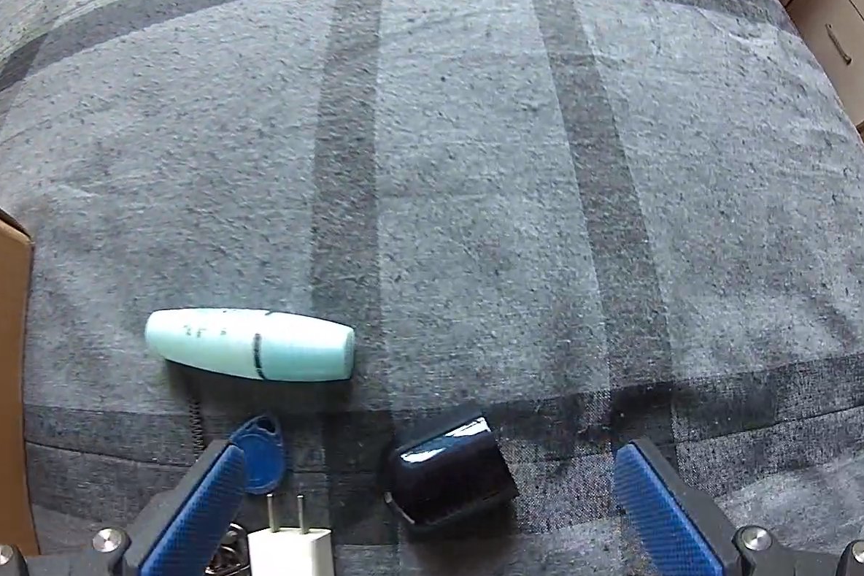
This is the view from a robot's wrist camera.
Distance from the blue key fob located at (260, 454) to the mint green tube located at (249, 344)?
4.5 cm
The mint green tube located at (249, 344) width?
2.5 cm
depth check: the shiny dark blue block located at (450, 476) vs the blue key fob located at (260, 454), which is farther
the blue key fob
